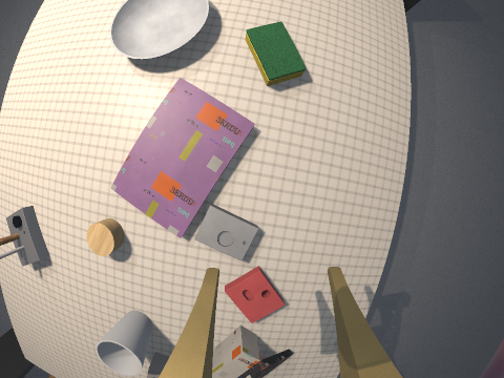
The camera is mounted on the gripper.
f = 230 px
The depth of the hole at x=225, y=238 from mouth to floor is 0.5 cm.
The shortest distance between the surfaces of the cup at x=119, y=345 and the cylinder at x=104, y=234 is 10.8 cm.
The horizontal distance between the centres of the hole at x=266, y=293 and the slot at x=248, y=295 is 2.6 cm.
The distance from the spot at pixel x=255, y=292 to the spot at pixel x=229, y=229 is 10.4 cm.
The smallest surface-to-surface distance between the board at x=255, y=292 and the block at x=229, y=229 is 2.7 cm.
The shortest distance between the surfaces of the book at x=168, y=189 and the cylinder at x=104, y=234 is 4.4 cm.
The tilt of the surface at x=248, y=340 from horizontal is 90 deg.
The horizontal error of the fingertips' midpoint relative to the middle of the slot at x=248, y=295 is 12.5 cm.
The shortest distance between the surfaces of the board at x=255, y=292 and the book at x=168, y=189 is 9.9 cm.
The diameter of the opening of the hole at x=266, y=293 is 1.4 cm.
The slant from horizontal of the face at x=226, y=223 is 0 deg.
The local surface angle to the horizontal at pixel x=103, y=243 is 0 deg.
